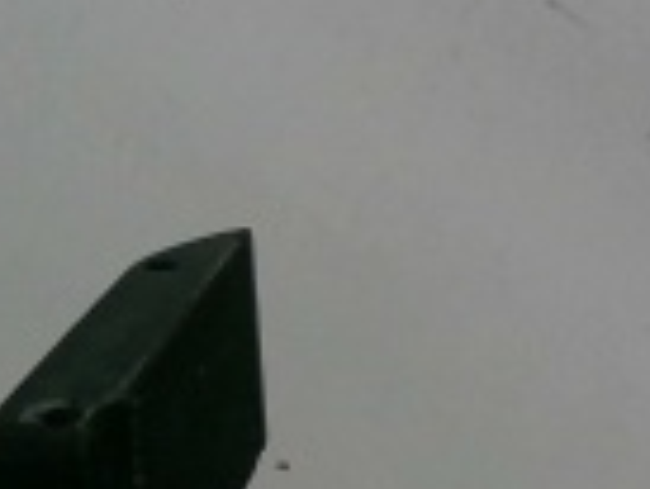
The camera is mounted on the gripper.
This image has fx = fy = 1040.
Q: Distance of the spot at pixel <130, 173> relative to the spot at pixel <92, 87> (centimetres)?
A: roughly 2.9 centimetres
Q: Estimate the true distance between the spot at pixel <144, 78> and the spot at pixel <481, 372>. (Unit: centimetres)
A: I get 13.3 centimetres.
Q: Please give distance of the spot at pixel <296, 434> from the spot at pixel <434, 472>. (Unit: centimetres)
A: Approximately 4.2 centimetres.
Q: depth from camera for the spot at pixel <448, 16>
(Unit: centimetres)
A: I'd say 28.7 centimetres.
